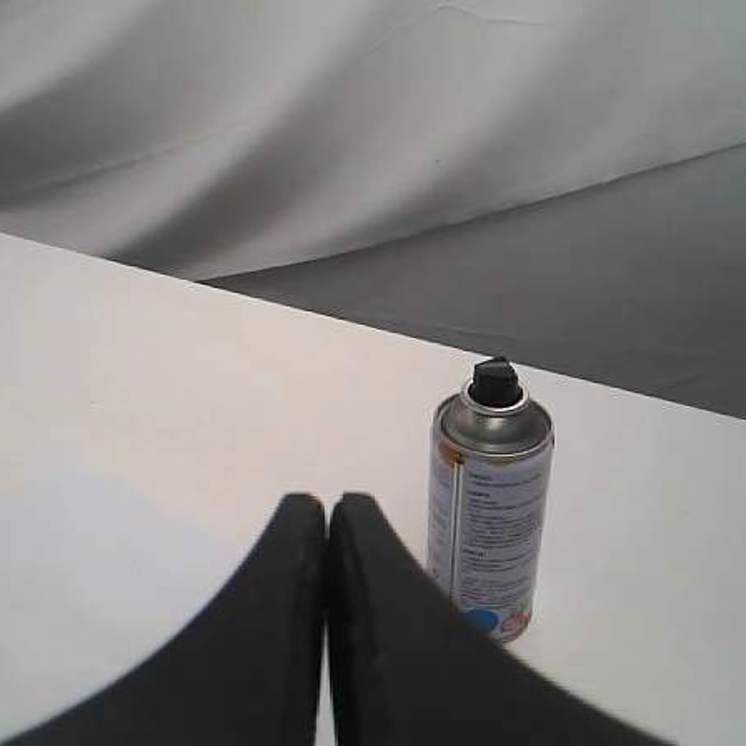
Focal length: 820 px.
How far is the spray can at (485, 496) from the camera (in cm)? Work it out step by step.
True size ≈ 6.0 cm
Edges: (428, 489), (545, 505)
Size in pixels = √((545 - 428)² + (505 - 489)²) = 118 px
Depth = focal length · true size / size in pixels = 820 · 6.0 / 118 = 41.7 cm
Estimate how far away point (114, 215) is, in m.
1.239
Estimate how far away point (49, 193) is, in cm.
127.3
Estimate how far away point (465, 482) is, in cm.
41.2
